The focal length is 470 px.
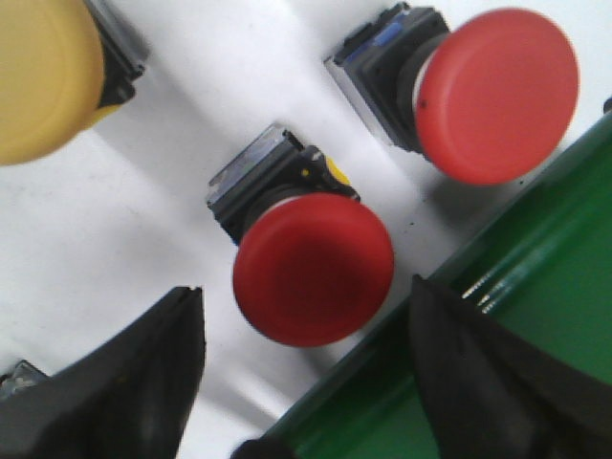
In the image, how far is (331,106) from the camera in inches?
6.86

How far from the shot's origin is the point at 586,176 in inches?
5.16

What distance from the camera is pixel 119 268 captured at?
17.6 centimetres

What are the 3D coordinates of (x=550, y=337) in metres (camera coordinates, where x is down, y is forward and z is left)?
(0.038, 0.142, -0.073)

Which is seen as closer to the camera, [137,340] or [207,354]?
[137,340]

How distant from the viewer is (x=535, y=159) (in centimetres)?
11.3

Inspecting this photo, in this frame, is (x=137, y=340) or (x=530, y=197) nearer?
(x=137, y=340)

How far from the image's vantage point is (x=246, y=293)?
0.349 ft

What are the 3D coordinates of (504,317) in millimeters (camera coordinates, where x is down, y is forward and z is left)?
(31, 135, -56)

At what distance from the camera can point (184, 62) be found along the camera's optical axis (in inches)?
6.18

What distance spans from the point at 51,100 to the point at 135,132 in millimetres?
80

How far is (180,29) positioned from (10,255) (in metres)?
0.097

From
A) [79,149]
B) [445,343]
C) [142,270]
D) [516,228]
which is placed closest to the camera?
[445,343]

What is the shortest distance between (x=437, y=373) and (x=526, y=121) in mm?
60

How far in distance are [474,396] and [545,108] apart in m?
0.067

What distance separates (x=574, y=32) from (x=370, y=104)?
0.101m

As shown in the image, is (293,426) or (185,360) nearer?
(185,360)

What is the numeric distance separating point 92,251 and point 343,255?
10.7cm

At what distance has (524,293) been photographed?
5.27 inches

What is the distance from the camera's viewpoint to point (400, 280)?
0.207 metres

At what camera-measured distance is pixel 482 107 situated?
0.105m

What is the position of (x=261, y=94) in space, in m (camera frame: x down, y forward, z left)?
(-0.041, 0.167, 0.016)

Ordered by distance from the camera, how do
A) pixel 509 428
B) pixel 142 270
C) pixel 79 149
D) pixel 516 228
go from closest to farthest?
pixel 509 428 < pixel 516 228 < pixel 79 149 < pixel 142 270
